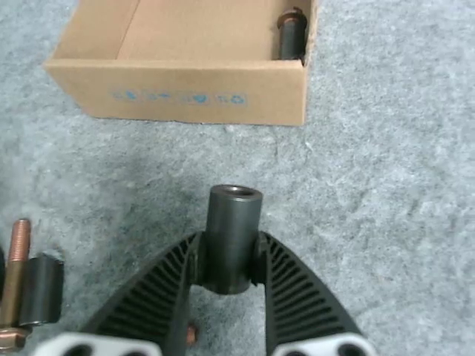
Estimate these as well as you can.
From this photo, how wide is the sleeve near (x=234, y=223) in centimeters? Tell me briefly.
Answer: Around 1.7 centimeters, I'd say.
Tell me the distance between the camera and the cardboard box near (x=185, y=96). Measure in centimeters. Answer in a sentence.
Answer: It's about 19.7 centimeters away.
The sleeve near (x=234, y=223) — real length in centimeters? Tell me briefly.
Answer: Probably 4.0 centimeters.
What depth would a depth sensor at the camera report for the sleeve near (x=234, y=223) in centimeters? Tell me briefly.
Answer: Approximately 11.6 centimeters.
